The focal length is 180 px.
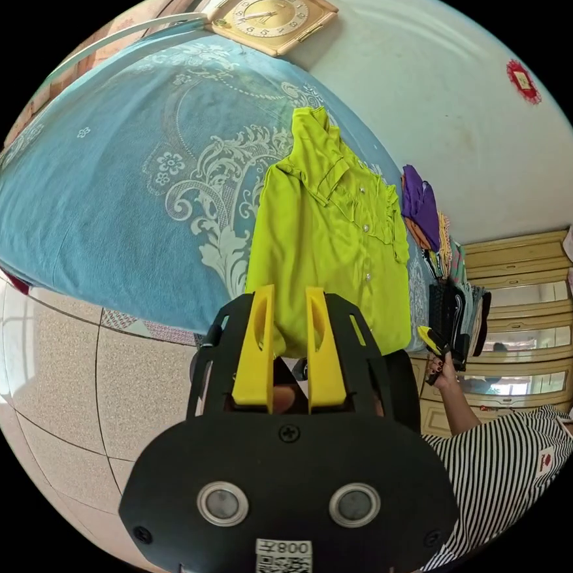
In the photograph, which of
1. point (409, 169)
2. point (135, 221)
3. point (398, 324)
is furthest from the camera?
point (409, 169)

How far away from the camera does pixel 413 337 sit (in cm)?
69.2

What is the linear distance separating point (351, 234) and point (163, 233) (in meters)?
0.41

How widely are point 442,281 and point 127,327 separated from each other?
2.05 meters

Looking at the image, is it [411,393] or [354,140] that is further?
[354,140]

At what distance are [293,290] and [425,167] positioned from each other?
1300 millimetres

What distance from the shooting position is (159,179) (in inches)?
7.72

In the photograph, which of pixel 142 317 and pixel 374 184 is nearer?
pixel 142 317

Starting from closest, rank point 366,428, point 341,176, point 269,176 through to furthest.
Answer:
point 366,428
point 269,176
point 341,176

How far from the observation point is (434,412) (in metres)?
1.16

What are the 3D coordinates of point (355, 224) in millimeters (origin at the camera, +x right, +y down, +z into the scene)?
(187, -171, 468)

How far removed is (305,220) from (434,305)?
3.604 ft

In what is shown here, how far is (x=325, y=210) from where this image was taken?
0.40 meters

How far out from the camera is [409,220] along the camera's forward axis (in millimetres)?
771

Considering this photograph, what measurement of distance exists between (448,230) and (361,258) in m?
1.06

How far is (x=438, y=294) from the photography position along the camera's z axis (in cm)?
93.6

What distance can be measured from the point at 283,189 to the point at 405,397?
2.287ft

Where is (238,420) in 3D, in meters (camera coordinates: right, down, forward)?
(-0.016, 0.043, 0.048)

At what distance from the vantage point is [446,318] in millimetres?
868

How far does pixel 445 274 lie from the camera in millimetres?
1016

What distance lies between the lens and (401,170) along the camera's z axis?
2.969ft

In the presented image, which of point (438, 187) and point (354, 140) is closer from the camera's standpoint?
point (354, 140)

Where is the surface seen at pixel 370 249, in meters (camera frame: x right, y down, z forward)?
(0.245, -0.110, 0.497)
